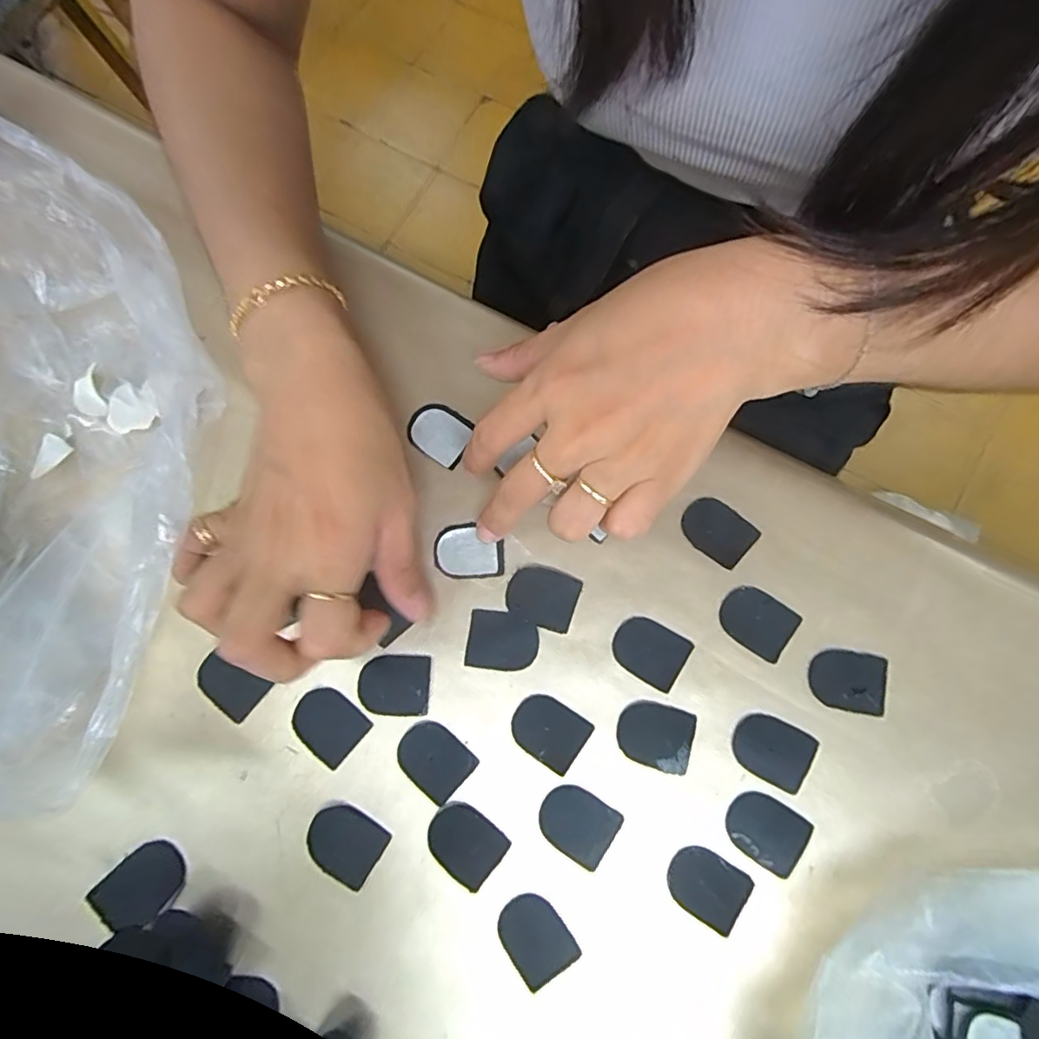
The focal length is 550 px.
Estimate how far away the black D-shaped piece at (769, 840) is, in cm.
24.7
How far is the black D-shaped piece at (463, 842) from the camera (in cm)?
25.0
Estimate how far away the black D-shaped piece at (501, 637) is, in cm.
26.8
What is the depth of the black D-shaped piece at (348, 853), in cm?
25.1
